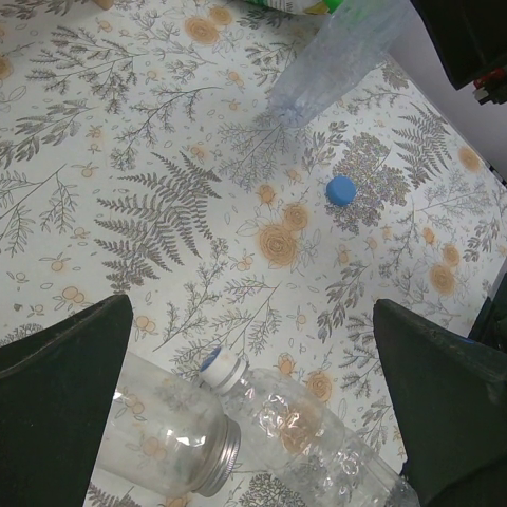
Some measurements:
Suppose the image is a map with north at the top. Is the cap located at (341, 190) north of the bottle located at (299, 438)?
yes
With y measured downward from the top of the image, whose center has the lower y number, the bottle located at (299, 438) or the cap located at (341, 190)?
the cap
